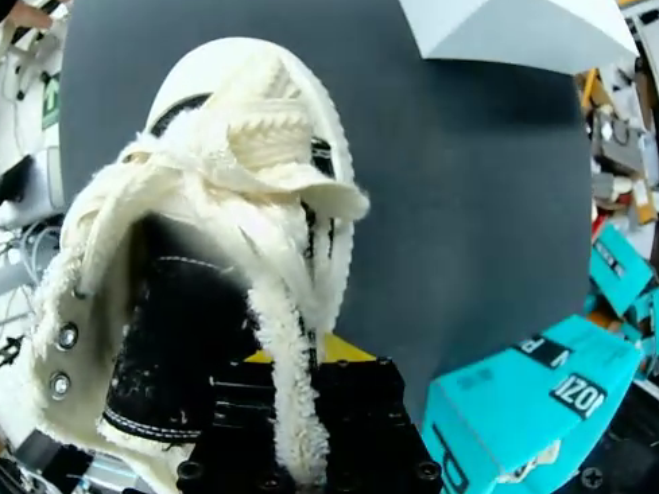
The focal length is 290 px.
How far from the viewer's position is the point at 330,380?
80 millimetres

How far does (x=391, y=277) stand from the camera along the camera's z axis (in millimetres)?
261

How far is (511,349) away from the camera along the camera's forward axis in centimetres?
30.1

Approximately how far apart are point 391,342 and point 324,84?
9.98 inches

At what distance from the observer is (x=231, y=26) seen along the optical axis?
0.195 metres

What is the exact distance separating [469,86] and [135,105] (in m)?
0.333

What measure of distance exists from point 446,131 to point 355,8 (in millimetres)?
153

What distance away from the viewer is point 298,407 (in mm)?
68

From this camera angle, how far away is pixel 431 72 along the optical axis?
22.9 centimetres

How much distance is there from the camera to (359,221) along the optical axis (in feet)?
0.809

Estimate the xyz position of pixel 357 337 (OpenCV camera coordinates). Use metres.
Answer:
(0.028, 0.088, 0.268)

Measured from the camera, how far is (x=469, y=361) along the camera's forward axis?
0.978 feet

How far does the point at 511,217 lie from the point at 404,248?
137 millimetres

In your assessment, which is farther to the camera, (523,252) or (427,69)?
(523,252)

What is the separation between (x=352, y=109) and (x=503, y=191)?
0.182 metres

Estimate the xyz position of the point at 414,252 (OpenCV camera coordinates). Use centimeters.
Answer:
(7.9, 0.6, 25.9)

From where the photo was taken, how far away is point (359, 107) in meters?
0.228

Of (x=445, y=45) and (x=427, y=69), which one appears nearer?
(x=445, y=45)

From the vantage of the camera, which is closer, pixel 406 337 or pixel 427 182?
pixel 427 182

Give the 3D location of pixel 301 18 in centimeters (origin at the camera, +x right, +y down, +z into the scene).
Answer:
(-2.3, -21.3, 20.2)

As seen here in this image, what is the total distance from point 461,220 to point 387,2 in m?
0.238
